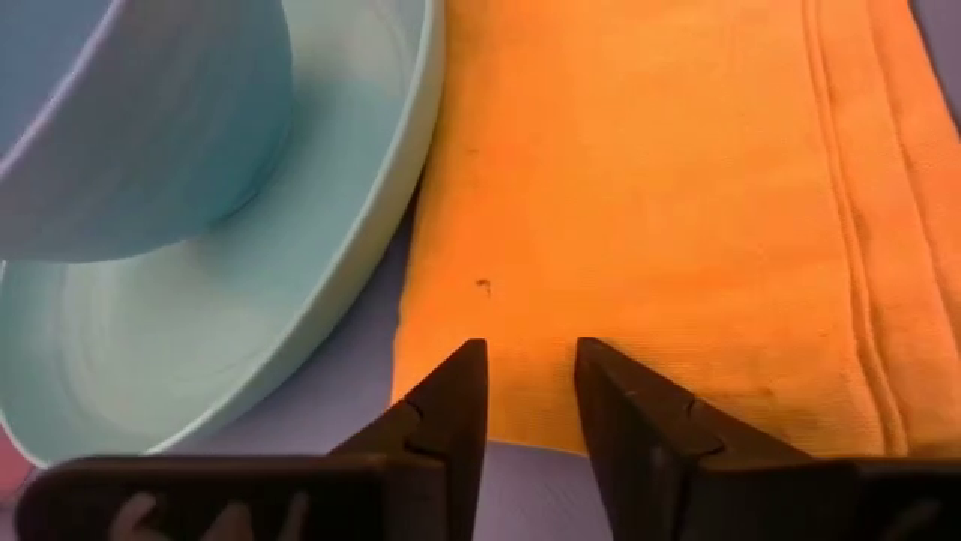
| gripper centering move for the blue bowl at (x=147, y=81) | 9.5 centimetres to the left, 5.9 centimetres up |
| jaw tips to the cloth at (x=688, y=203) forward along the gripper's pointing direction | 0.7 centimetres |
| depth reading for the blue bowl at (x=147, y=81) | 12.1 centimetres |
